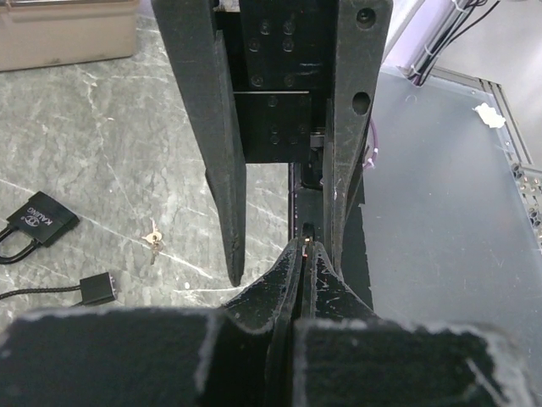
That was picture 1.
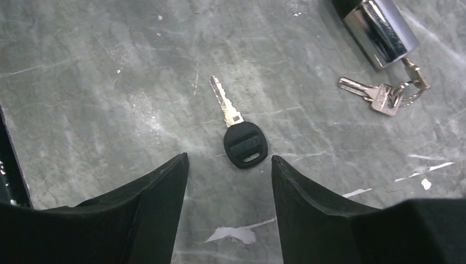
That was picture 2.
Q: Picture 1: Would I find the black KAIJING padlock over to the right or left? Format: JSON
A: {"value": "left"}
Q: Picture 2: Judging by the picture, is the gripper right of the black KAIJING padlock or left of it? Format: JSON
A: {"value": "left"}
